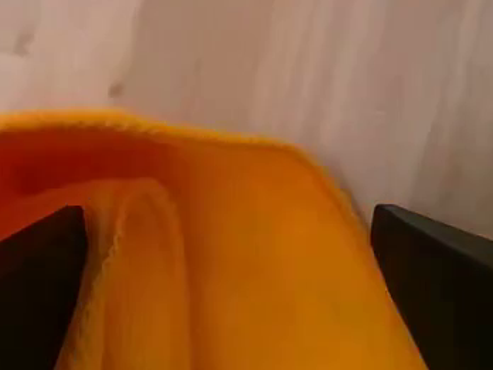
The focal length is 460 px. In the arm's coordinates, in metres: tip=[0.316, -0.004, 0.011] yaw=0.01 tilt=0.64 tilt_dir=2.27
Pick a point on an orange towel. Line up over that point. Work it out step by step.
Orange towel: at (235, 311)
Going straight down, the gripper lands at: (250, 230)
Offset right in the image: about -0.006 m
Offset up in the image: about -0.022 m
Image right, in the arm's axes = (cos(yaw), sin(yaw)) = (cos(0.01), sin(0.01)) = (1.000, 0.010)
Image up, in the arm's axes = (-sin(yaw), cos(yaw)) = (-0.010, 1.000)
Move = offset right * image right + offset up * image up = -0.006 * (1.000, 0.010) + (-0.022) * (-0.010, 1.000) = (-0.006, -0.022) m
New position = tip + move = (0.316, -0.004) + (-0.006, -0.022) = (0.310, -0.026) m
Distance to move = sqrt((-0.006)^2 + (-0.022)^2) = 0.023 m
Lined up before moving (within 0.02 m)? 0.023 >= 0.02, so no
